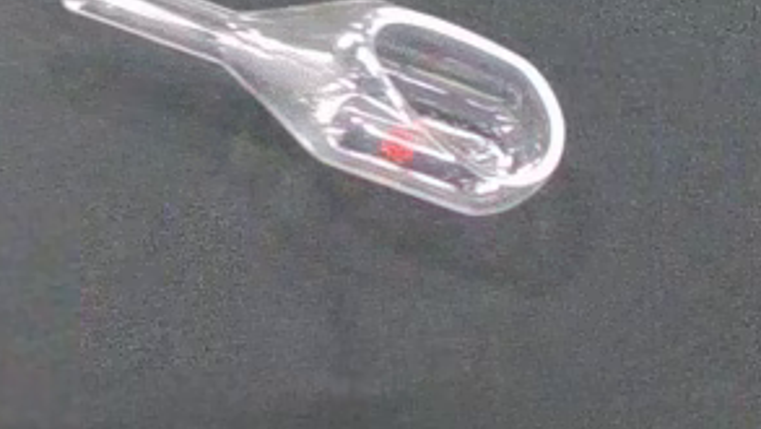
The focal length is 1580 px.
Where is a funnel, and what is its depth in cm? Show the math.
Pixel: (409, 105)
Opposite edges: (292, 133), (339, 4)
Span in the image = √((339 − 292)² + (133 − 4)²) = 137 px
Real span ≈ 3.1 cm
Distance from the camera = focal length × real span ÷ span in the image = 1580 × 3.1 ÷ 137 = 35.8 cm
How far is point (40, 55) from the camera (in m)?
0.343
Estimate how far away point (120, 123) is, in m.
0.339
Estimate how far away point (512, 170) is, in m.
0.347
